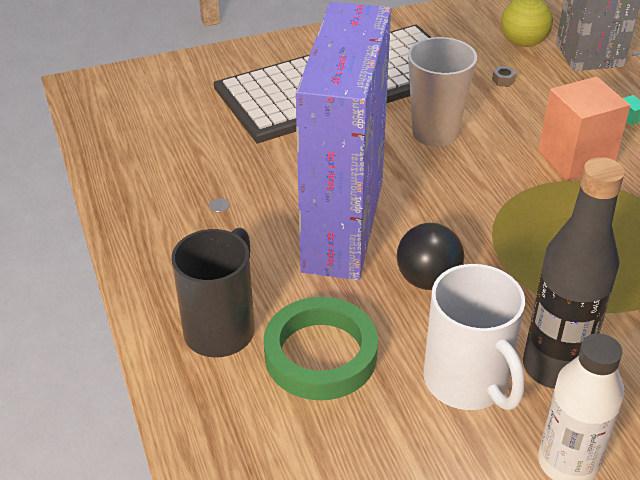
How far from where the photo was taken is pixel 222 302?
850 millimetres

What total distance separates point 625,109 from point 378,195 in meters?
0.28

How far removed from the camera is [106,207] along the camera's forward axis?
41.56 inches

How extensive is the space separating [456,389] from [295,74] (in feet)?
1.74

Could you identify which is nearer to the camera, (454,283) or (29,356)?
(454,283)

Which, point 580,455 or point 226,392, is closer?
point 580,455

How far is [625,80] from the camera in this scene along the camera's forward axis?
1232 mm

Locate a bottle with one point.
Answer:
[576,276]

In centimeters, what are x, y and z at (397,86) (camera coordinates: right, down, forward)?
(9.7, -19.2, 120.0)

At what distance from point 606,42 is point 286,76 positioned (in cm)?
41.1

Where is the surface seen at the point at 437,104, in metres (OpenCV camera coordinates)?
(0.133, -0.153, 1.083)

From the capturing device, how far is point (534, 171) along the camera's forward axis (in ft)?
3.60

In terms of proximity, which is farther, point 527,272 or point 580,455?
point 527,272

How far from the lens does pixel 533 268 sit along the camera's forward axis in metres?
0.97

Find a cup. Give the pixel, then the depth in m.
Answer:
[439, 90], 1.067 m

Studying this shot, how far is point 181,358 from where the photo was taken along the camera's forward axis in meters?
0.90

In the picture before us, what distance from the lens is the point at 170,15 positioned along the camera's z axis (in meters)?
2.81

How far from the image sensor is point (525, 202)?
1.03 meters

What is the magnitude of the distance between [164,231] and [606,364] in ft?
1.66
